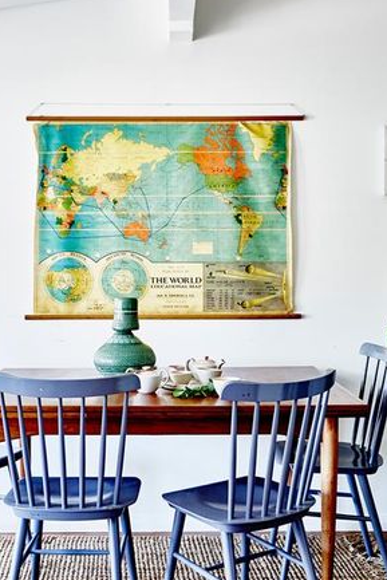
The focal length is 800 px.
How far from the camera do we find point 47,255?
3687 millimetres

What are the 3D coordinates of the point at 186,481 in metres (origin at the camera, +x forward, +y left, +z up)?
(3.74, 0.03, -0.90)

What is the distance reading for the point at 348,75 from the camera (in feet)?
12.2

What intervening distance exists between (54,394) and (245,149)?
69.9 inches

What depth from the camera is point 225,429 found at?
2.72 m

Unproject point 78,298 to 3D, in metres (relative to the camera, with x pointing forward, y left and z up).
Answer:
(3.70, 0.54, -0.04)

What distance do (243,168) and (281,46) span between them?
0.60 m

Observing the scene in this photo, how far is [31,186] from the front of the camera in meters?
3.69

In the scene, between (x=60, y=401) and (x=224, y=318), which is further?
(x=224, y=318)

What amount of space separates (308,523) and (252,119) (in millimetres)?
1906

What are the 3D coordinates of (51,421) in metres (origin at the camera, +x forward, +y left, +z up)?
(2.75, 0.49, -0.45)

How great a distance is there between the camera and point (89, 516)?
247cm

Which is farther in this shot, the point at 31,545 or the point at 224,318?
the point at 224,318

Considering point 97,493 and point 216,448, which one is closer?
point 97,493

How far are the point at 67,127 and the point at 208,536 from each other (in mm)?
1986

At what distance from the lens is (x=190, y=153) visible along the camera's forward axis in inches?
145

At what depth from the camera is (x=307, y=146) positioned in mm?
3723

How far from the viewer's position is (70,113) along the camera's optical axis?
3.69m

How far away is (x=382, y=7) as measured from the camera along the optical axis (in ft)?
12.2

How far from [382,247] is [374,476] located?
107 cm

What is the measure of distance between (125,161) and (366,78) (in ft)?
3.91
